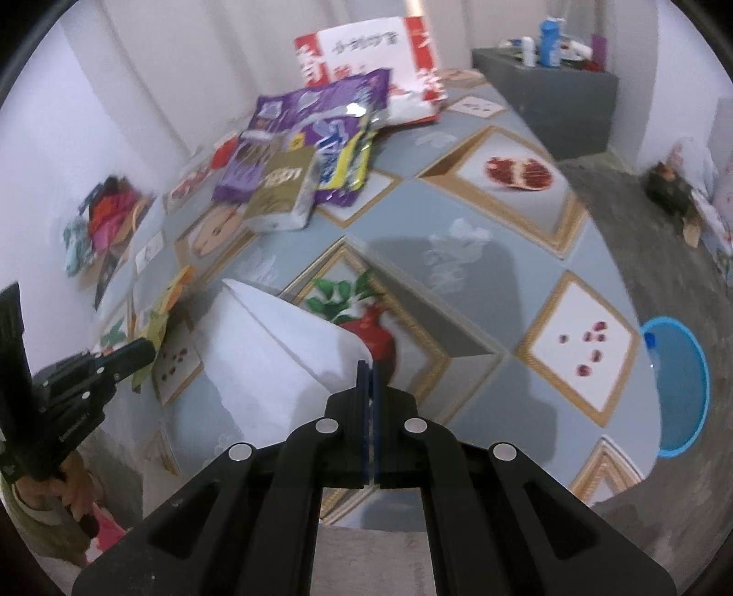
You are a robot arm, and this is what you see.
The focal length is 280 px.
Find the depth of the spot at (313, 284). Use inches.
7.3

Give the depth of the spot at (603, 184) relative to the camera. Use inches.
28.7

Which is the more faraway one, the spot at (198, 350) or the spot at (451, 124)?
spot at (451, 124)

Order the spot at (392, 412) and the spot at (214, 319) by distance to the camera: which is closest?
spot at (392, 412)

